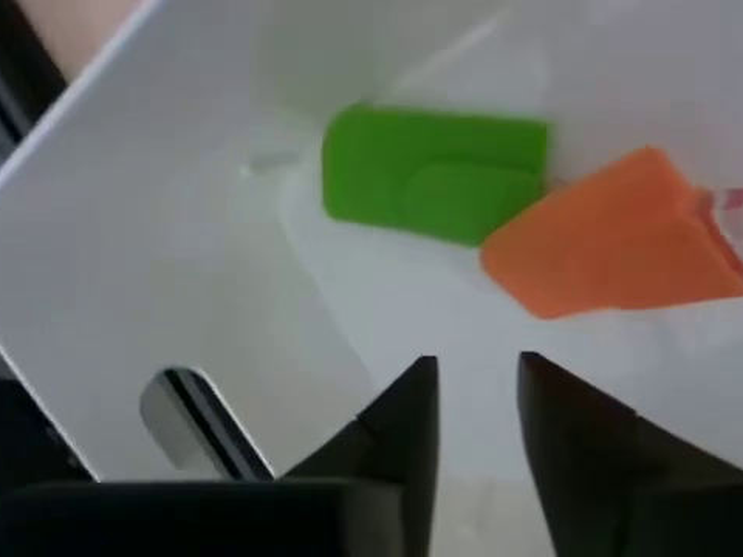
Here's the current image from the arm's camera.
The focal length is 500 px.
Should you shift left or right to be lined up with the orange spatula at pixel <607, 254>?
It's right for the orange spatula at pixel <607, 254>.

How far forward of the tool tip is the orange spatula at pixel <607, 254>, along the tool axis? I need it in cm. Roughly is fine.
Roughly 2 centimetres.

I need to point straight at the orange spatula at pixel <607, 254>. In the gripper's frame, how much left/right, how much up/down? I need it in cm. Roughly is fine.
Go 3 centimetres to the right and 2 centimetres up.

